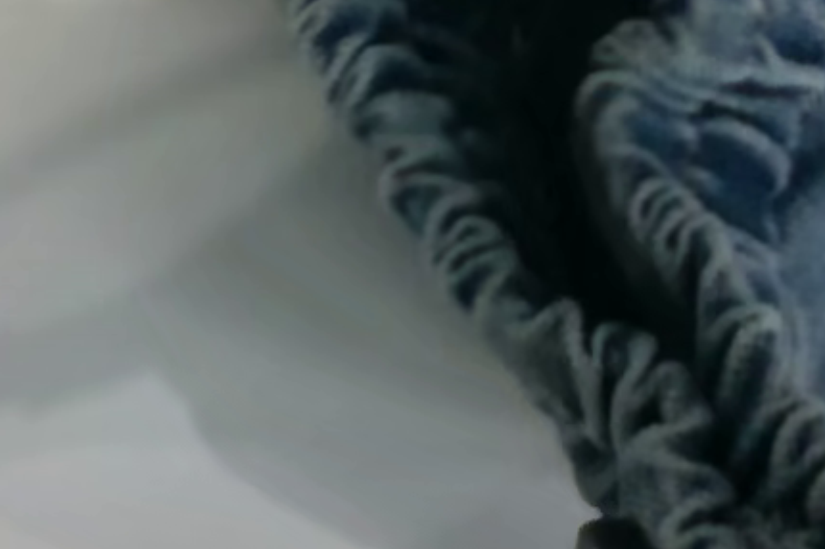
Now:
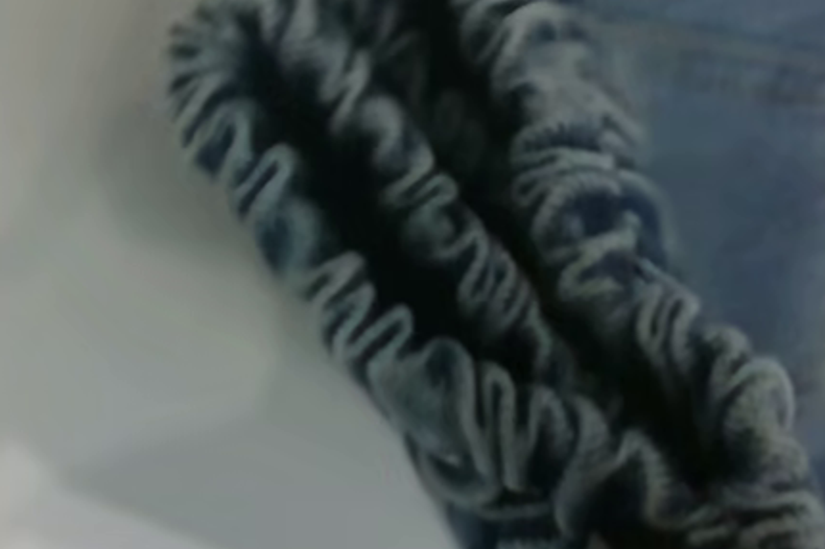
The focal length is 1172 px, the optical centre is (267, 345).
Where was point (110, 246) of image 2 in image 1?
out of view
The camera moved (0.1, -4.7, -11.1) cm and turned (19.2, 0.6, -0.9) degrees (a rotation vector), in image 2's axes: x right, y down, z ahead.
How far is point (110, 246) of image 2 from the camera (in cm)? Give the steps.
In image 1: out of view, so can't triangulate
Estimated depth ≈ 24.0 cm
